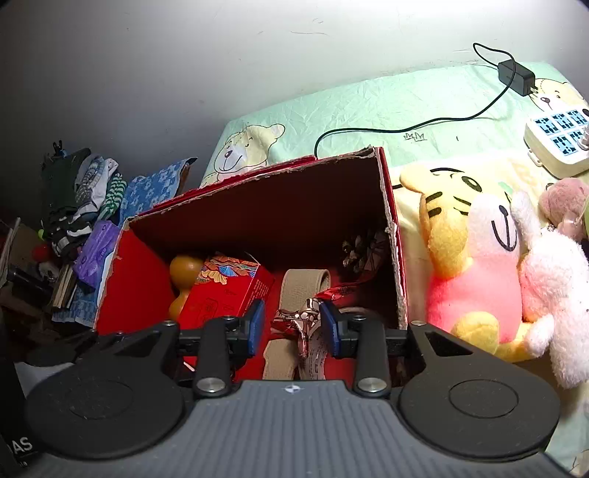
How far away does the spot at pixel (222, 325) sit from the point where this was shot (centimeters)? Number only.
8.9

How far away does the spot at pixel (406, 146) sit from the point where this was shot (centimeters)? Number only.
33.7

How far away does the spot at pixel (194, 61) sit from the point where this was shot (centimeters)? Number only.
44.5

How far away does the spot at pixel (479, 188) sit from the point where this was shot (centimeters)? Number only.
17.7

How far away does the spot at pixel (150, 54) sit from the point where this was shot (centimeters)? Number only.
41.8

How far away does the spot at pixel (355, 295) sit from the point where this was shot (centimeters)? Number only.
24.3

